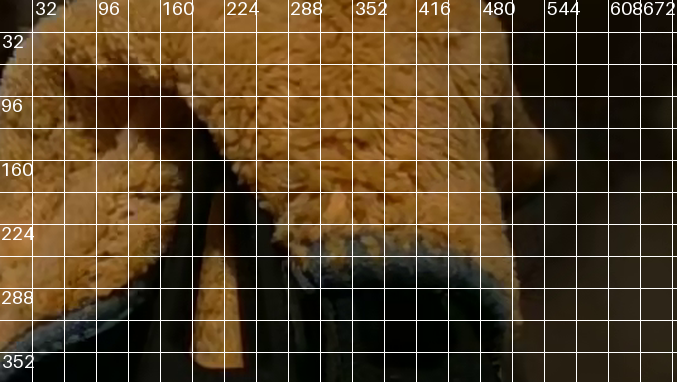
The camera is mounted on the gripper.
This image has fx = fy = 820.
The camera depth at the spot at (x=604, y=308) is 0.381 m.
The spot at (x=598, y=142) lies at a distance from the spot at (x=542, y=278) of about 0.233 m.
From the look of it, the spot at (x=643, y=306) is 0.366 m from the camera.
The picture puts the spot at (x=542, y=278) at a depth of 0.421 m.
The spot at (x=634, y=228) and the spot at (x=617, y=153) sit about 0.240 m from each other.
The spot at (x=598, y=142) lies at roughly 0.623 m from the camera.
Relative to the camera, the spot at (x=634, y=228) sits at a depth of 0.372 m.
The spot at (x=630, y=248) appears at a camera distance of 0.372 m.
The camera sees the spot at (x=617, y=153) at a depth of 0.599 m.
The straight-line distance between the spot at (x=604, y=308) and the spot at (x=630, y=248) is 0.030 m.
